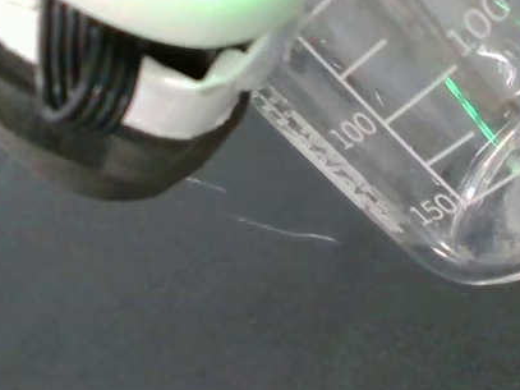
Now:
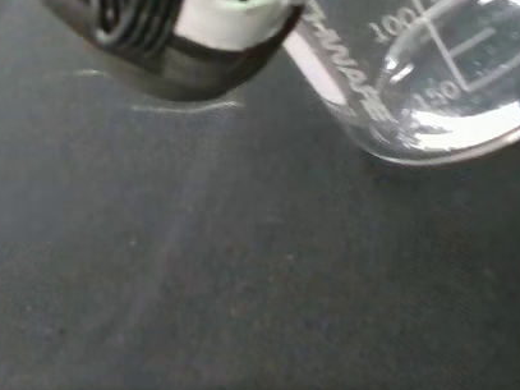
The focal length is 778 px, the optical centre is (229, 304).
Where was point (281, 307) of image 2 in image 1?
[384, 381]
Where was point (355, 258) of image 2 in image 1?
[435, 358]
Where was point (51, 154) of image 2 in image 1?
[163, 238]
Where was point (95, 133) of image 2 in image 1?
[204, 231]
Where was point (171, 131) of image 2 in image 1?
[277, 244]
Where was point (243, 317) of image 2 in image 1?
[356, 384]
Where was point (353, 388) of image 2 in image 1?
out of view
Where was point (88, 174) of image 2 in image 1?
[204, 262]
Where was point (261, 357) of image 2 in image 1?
out of view
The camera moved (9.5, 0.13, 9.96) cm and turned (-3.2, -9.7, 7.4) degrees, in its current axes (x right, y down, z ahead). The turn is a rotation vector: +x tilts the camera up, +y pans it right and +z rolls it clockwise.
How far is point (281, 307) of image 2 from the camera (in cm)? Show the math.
Match in image 1: (384, 381)
Lens distortion: small
With the camera's turn undone = (384, 381) rotated by (3.2, 9.7, -7.4) degrees = (532, 310)
Shift in x = 532 - 281 = 251 px
Pixels from centre = 532 - 229 = 303 px
Depth = (focal length * move right - pixels from centre * move ahead) / shift = (778 * 9.5 - 303 * 9.96) / 251 = (7391 - 3017.88) / 251 = 4373.12 / 251 = 17.4 cm
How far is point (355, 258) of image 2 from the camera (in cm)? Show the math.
Match in image 1: (435, 358)
Lens distortion: small
With the camera's turn undone = (435, 358) rotated by (3.2, 9.7, -7.4) degrees = (586, 279)
Shift in x = 586 - 355 = 231 px
Pixels from centre = 586 - 229 = 357 px
Depth = (focal length * move right - pixels from centre * move ahead) / shift = (778 * 9.5 - 357 * 9.96) / 231 = (7391 - 3555.72) / 231 = 3835.28 / 231 = 16.6 cm
